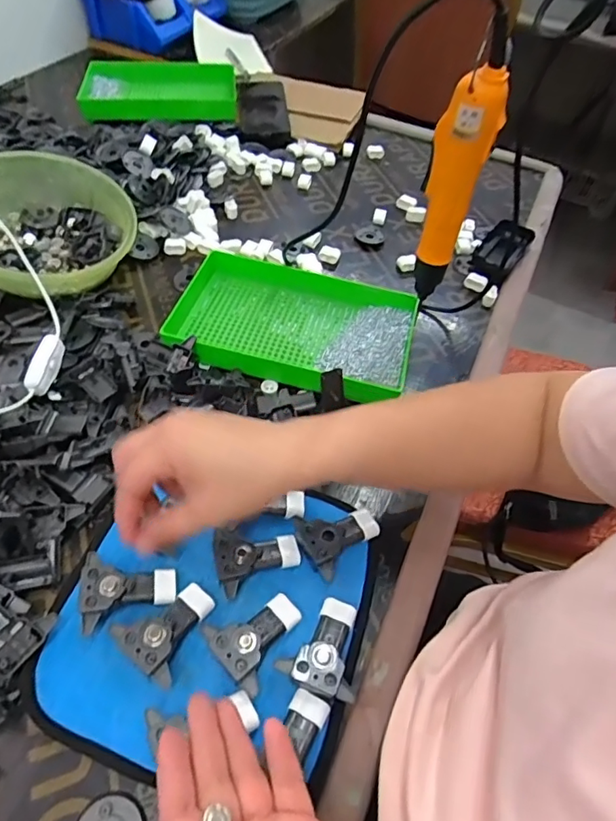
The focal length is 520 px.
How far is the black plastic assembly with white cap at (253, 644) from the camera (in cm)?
37.2
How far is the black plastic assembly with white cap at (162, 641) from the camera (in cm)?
37.2
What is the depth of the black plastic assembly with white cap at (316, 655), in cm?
37.1
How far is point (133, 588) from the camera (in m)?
0.372
